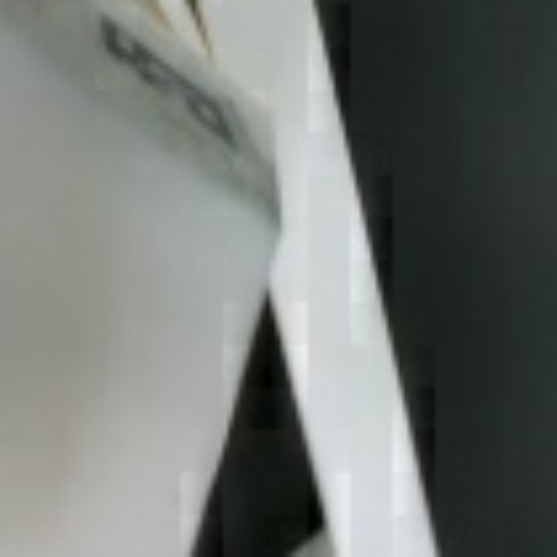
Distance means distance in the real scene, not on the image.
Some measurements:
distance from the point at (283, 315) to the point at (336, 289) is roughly one centimetre
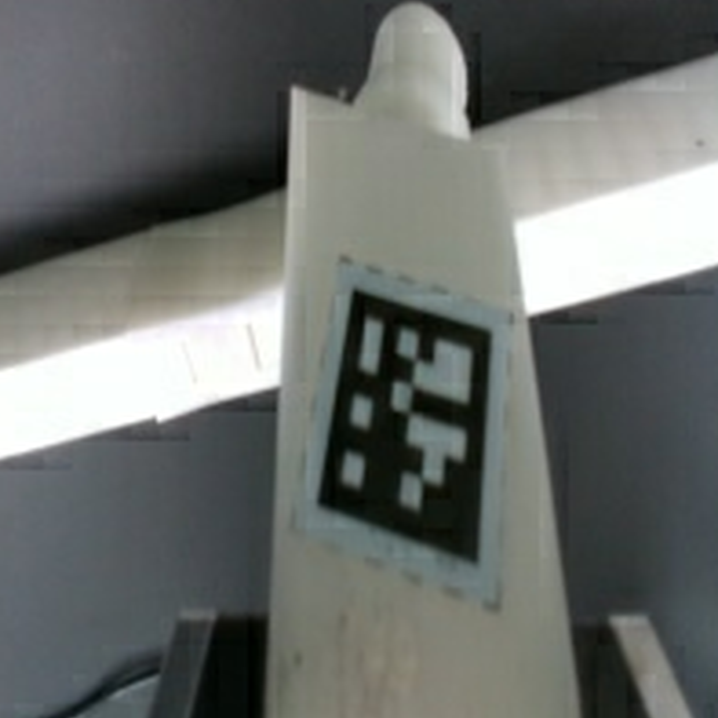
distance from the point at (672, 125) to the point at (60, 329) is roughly eighteen centimetres
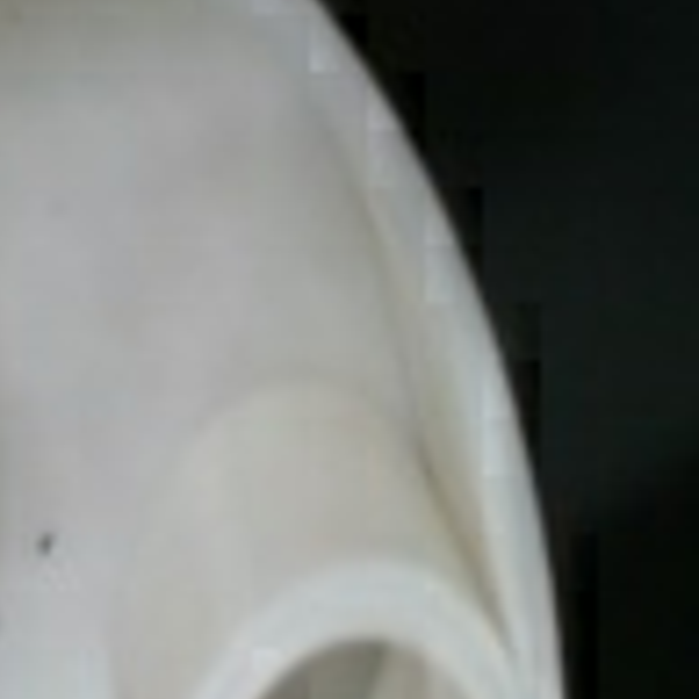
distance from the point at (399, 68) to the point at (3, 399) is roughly four centimetres
